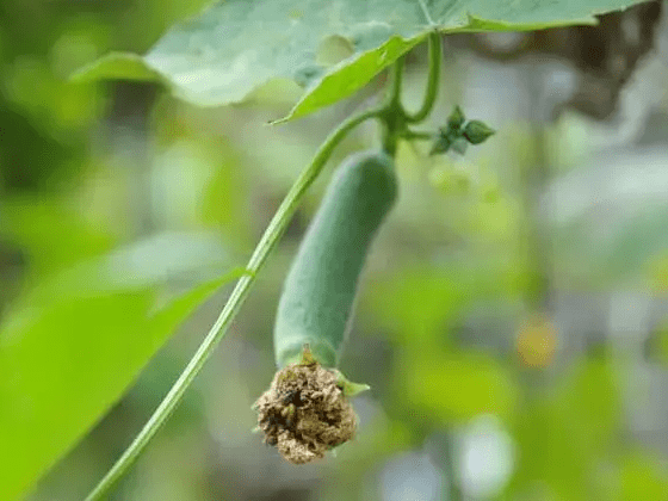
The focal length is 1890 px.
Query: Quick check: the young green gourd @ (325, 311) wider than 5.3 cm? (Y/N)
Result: N
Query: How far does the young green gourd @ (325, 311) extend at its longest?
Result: 10.4 cm
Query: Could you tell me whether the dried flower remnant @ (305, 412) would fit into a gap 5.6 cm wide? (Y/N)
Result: Y
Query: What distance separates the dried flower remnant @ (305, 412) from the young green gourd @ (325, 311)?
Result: 3.6 cm
